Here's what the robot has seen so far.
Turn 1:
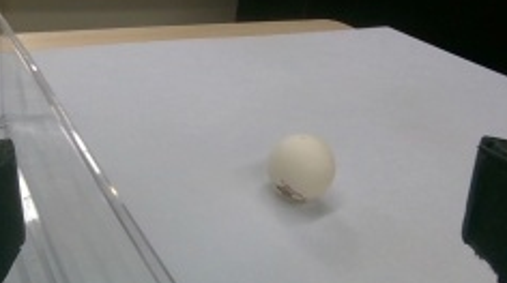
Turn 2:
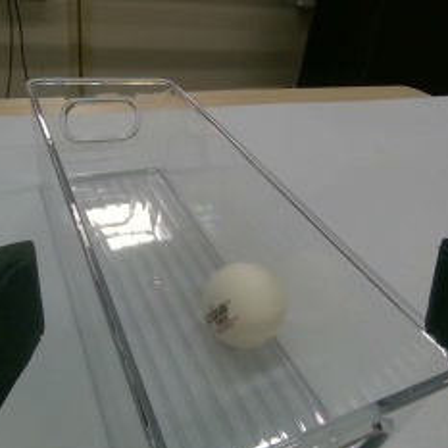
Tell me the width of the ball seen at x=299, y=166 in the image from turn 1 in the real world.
roughly 4 centimeters

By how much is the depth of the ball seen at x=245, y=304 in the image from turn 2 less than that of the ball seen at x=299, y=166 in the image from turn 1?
7 centimeters

